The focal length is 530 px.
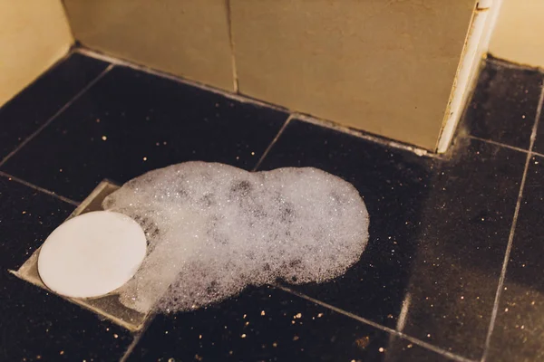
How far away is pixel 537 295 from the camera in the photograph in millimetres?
766

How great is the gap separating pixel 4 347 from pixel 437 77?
2.52ft

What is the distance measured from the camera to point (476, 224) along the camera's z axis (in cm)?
85

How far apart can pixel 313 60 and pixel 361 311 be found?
1.48 ft

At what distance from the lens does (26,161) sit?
977 mm

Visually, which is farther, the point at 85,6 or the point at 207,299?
the point at 85,6

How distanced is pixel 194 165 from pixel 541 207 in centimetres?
60

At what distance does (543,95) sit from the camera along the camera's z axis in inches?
42.3

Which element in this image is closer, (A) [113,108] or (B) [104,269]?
(B) [104,269]

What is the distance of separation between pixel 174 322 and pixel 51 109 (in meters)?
0.57

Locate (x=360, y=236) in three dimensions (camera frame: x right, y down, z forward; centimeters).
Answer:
(14, 9, 84)

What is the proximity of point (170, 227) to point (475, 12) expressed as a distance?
0.57 metres

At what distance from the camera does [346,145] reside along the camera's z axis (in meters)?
1.00

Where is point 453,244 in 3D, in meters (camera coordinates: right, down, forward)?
(0.29, 0.10, 0.83)

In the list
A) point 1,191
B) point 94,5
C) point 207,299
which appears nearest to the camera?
point 207,299

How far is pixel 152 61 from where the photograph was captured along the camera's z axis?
1146 millimetres

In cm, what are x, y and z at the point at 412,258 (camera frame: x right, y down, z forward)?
(22, 12, 82)

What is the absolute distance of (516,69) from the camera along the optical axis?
1.14m

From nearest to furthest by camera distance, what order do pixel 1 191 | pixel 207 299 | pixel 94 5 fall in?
pixel 207 299 < pixel 1 191 < pixel 94 5

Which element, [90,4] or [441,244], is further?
[90,4]

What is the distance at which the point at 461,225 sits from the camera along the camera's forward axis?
0.85 m

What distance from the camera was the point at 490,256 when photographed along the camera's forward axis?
0.81 meters

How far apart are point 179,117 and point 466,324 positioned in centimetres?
65
